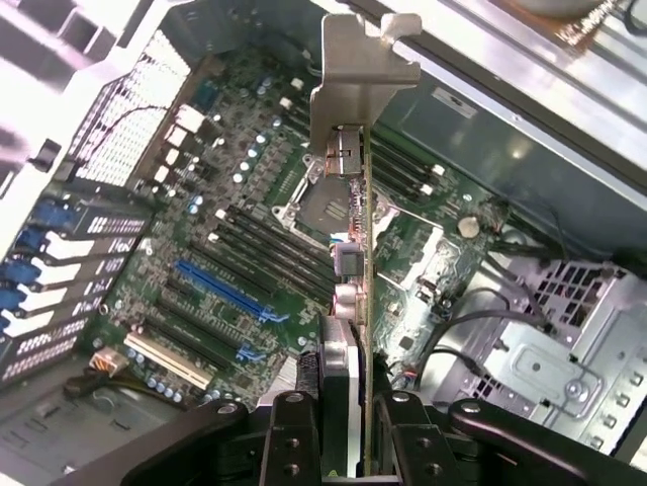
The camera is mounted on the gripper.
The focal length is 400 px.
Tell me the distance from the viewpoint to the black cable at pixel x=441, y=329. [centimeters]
about 36.3 centimetres

